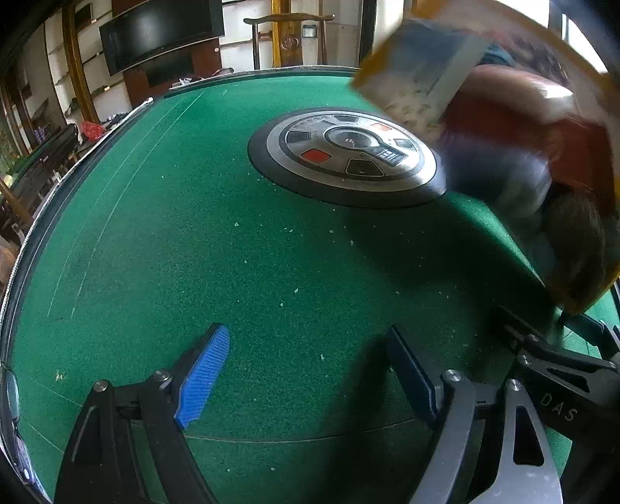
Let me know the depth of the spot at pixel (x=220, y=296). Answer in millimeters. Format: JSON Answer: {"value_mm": 134}
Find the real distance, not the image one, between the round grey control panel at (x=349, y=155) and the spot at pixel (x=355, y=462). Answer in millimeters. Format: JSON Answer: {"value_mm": 246}
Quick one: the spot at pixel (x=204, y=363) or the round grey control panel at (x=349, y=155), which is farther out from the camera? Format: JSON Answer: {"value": "round grey control panel at (x=349, y=155)"}
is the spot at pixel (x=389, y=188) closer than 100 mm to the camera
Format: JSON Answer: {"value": false}
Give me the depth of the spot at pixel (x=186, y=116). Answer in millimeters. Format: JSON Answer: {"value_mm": 314}
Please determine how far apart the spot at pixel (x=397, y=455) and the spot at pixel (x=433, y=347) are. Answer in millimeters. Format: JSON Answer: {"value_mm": 64}
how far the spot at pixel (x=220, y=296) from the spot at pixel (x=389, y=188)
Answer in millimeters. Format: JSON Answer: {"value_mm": 160}
